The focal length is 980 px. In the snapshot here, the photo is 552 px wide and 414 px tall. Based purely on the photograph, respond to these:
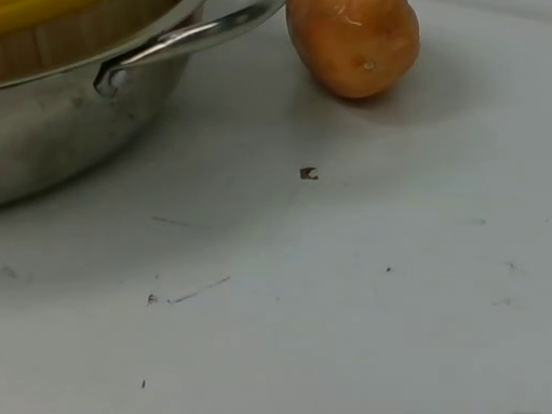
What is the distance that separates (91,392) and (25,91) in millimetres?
107

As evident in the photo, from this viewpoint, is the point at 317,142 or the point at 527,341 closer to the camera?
the point at 527,341

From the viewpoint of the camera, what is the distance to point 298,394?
0.331 m

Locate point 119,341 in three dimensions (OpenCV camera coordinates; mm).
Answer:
(-54, 47, 356)

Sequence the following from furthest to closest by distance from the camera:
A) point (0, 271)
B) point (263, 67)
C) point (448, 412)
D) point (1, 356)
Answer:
point (263, 67), point (0, 271), point (1, 356), point (448, 412)

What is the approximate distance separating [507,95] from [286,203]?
0.146 metres

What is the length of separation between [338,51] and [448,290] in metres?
0.142

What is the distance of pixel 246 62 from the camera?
522mm

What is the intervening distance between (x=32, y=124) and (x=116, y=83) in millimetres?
34

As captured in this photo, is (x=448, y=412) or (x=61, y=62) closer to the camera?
(x=448, y=412)

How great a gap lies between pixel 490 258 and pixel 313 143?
11.2cm

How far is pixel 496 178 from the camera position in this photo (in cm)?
43.1

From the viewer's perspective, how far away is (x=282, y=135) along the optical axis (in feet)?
1.523

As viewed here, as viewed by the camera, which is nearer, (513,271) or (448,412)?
(448,412)

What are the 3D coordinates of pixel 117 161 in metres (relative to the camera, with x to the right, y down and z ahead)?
(-0.068, -0.020, 0.449)

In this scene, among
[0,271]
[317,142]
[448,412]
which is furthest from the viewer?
[317,142]

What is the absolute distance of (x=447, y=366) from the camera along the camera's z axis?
33.8 cm

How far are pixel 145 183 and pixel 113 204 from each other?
0.061 feet

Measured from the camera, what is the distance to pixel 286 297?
37.1cm

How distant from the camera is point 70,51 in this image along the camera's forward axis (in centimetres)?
39.8

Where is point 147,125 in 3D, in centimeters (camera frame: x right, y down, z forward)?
(-5.4, -3.5, 43.8)

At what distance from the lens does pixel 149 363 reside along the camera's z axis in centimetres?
34.7

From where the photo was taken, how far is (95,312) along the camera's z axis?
1.210 ft
